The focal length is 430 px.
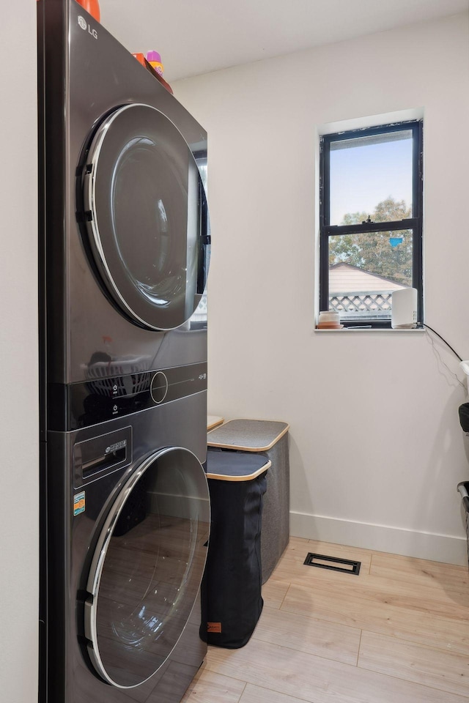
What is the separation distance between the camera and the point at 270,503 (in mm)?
1956

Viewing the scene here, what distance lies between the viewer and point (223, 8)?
1.98 metres

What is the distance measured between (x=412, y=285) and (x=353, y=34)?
1.30 meters

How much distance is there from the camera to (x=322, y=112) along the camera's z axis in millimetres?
2275

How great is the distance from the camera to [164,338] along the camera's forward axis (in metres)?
1.10

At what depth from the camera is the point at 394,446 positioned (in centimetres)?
217

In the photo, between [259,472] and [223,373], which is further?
[223,373]

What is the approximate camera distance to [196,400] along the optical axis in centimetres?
128

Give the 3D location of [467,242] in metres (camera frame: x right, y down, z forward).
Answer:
(1.10, -0.52, 2.03)

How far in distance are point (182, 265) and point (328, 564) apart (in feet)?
5.47

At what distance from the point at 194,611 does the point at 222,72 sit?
8.73 ft

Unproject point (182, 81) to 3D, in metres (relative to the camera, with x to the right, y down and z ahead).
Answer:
(-0.31, -1.62, 2.58)

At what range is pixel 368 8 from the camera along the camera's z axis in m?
1.98

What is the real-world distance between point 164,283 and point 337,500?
1.70 m

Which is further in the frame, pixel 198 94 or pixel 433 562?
pixel 198 94

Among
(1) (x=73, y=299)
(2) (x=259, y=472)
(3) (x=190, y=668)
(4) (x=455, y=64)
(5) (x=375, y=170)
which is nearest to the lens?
(1) (x=73, y=299)

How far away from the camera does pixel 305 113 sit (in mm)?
2303

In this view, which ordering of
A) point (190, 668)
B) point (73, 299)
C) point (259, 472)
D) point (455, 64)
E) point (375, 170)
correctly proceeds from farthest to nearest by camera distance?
point (375, 170) > point (455, 64) > point (259, 472) > point (190, 668) > point (73, 299)

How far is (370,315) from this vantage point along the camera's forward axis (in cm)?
242

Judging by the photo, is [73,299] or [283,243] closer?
[73,299]

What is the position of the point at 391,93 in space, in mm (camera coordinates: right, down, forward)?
(784, -1288, 2146)

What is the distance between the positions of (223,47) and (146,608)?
2544mm

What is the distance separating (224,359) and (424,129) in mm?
1552
